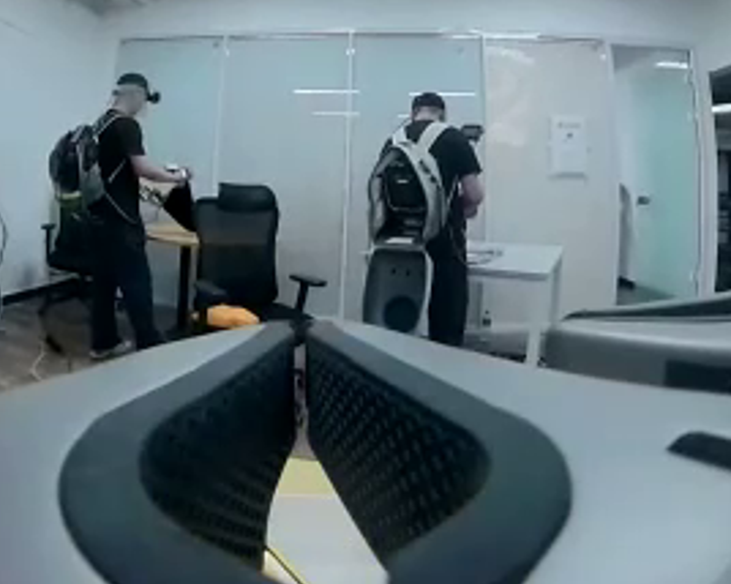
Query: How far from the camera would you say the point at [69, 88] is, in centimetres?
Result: 245.1 cm or so.
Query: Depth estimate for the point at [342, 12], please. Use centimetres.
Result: 265.6 cm or so.
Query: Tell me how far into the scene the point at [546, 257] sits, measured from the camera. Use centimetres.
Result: Depth: 217.5 cm.
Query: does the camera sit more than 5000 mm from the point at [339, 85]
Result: no
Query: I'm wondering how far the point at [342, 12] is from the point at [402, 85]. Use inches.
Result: Just about 30.4 in.
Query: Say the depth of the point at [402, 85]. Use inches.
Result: Approximately 110.2 in.
